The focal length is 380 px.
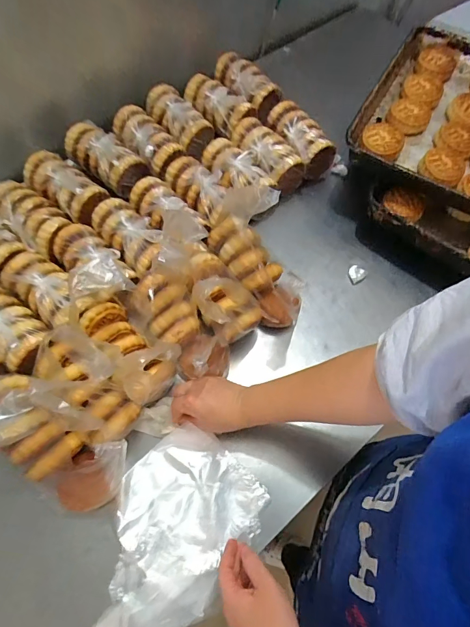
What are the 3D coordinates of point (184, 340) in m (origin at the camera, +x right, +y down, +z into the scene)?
(-0.074, 0.044, 0.567)

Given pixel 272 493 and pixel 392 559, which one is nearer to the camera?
pixel 392 559

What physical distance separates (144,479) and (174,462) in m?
0.047

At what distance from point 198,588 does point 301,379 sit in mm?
311

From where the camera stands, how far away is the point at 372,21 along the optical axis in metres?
1.055

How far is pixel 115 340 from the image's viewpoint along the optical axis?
561 millimetres

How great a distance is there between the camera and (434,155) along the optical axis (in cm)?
71.0

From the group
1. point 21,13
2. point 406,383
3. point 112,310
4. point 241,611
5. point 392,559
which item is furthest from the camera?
point 21,13

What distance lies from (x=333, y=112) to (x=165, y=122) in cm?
66.1

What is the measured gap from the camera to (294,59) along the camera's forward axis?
105.2 centimetres

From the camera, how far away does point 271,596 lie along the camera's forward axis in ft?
1.226

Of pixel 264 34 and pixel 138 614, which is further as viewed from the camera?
pixel 264 34

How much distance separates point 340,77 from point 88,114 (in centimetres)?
72.3

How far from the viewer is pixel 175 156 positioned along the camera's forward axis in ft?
2.451

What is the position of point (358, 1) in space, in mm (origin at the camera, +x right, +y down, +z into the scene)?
(339, -839, 1137)

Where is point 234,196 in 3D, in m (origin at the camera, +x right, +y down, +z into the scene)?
(-0.001, -0.179, 0.627)

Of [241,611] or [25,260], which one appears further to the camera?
[25,260]

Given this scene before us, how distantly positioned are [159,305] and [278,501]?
13.48 inches

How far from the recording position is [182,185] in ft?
2.353

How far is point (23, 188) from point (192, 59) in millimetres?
593

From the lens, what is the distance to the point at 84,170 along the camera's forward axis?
0.785 meters

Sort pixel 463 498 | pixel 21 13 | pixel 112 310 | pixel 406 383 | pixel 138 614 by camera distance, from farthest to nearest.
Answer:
1. pixel 21 13
2. pixel 112 310
3. pixel 138 614
4. pixel 406 383
5. pixel 463 498

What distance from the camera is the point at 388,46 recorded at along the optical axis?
1147 mm
